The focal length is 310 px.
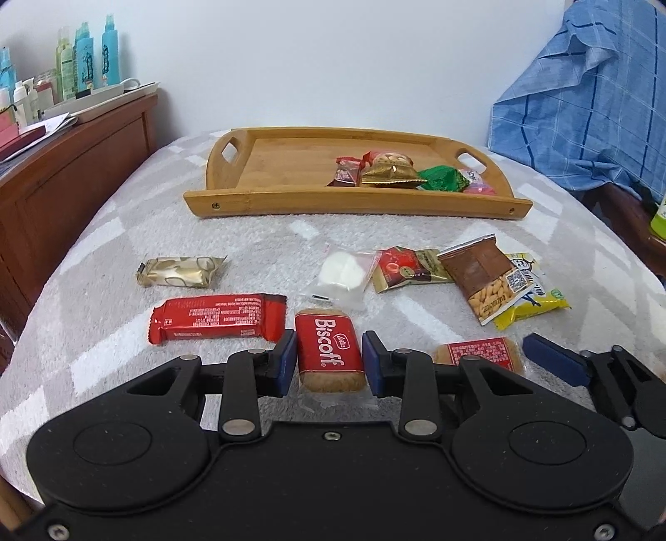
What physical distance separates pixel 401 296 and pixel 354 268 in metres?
0.042

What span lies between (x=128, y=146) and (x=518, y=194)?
65.4 centimetres

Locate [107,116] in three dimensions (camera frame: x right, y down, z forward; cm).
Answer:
(-34.7, -22.8, 34.8)

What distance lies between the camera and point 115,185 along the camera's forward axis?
16.37 inches

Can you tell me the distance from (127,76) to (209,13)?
0.243 metres

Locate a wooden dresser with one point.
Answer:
[63,179]

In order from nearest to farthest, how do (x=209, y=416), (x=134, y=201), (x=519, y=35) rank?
(x=209, y=416), (x=134, y=201), (x=519, y=35)

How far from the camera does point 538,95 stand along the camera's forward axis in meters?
0.603

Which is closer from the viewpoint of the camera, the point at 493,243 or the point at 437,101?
the point at 493,243

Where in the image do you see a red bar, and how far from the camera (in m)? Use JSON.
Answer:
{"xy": [217, 318], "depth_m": 0.181}

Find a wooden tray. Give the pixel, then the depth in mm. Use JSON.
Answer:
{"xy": [291, 200], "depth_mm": 279}

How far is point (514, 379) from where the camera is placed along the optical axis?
0.251 feet

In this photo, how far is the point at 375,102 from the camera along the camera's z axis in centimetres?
64.9

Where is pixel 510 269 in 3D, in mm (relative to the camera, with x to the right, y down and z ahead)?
(141, 5, 215)

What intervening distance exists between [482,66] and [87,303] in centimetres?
87.4

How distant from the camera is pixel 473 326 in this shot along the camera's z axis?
0.680 ft

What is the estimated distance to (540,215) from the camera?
0.350m

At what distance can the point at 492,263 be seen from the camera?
8.71 inches

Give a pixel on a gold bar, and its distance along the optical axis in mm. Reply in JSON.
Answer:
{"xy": [179, 271], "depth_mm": 211}

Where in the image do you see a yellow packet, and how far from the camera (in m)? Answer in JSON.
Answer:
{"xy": [533, 298], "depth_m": 0.206}

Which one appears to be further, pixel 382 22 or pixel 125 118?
pixel 382 22

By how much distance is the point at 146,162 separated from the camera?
1.563 ft

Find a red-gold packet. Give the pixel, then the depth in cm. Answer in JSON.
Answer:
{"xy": [410, 269], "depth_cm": 22.9}
